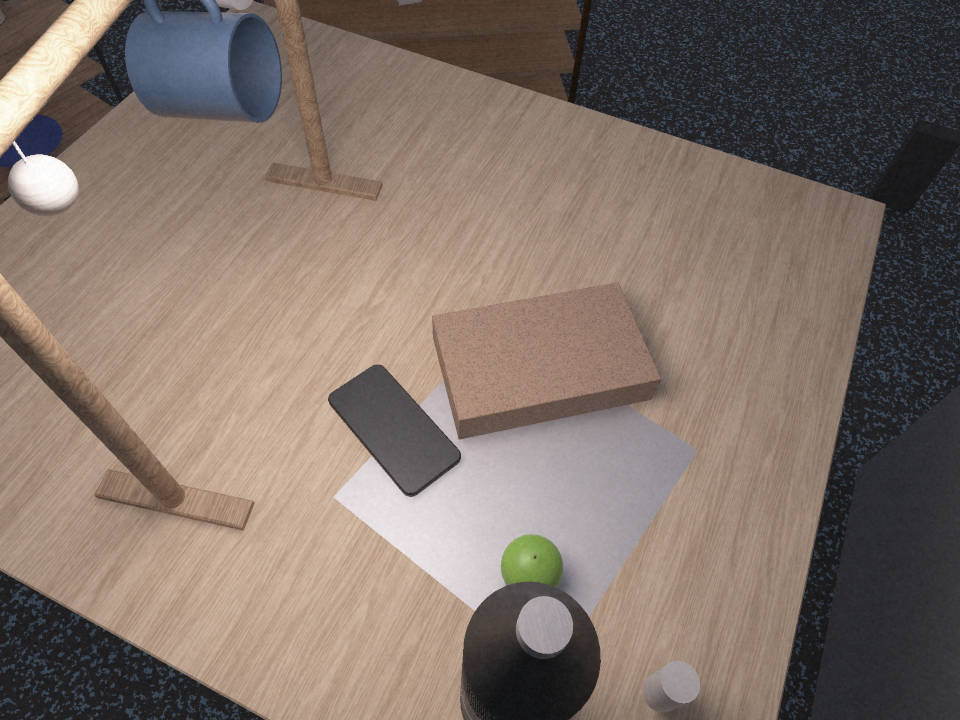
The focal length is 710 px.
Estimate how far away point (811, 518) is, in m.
0.750
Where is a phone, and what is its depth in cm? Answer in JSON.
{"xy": [394, 430], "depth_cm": 78.0}
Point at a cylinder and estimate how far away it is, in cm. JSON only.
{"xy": [671, 687], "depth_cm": 59.3}
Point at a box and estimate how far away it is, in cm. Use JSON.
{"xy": [542, 359], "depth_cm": 78.9}
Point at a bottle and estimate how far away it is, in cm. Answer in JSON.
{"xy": [528, 656], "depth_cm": 39.4}
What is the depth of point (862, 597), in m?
1.257
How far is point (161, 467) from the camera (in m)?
0.669
